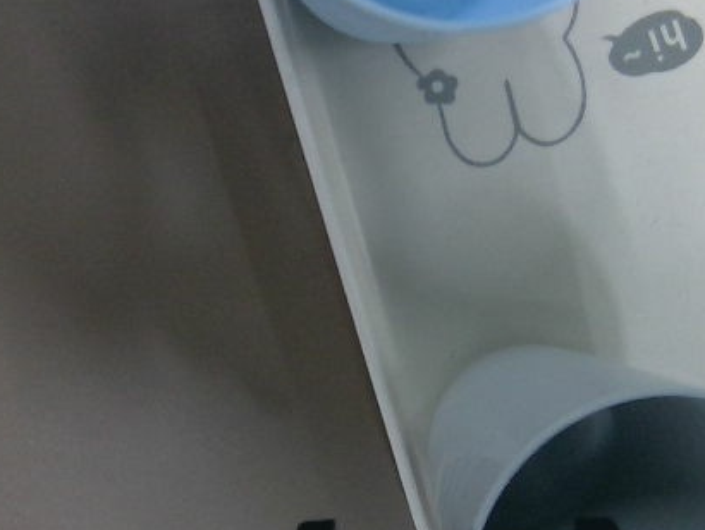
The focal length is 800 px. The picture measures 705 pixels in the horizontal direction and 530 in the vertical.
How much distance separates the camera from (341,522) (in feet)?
0.748

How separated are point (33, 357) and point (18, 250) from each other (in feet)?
0.093

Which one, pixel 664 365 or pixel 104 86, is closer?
pixel 104 86

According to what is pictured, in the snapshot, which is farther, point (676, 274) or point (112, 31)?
point (676, 274)

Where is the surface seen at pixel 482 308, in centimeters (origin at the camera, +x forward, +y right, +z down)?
(22.4, 3.7, 1.2)

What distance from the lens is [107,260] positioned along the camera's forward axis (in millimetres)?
212

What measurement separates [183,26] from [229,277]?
6.6 centimetres

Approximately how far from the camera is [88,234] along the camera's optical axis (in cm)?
21.1

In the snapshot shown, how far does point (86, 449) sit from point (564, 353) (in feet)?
0.436

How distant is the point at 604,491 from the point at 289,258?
0.373 feet

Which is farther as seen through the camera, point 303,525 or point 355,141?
point 355,141

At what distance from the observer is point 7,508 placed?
0.713ft

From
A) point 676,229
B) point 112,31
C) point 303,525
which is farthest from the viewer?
point 676,229

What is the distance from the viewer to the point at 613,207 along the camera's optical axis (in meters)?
0.224

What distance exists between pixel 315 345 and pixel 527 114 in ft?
0.283

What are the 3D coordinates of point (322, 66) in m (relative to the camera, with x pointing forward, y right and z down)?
(0.211, -0.008, -0.052)

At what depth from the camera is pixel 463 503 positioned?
0.163 meters

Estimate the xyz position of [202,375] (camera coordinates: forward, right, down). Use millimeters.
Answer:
(218, -41, 30)

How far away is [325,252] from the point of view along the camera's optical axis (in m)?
0.218

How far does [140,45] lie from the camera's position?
20.6cm

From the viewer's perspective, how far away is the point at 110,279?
0.213 metres

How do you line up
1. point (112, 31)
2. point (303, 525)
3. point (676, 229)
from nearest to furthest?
1. point (303, 525)
2. point (112, 31)
3. point (676, 229)

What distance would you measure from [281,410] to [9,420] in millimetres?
71
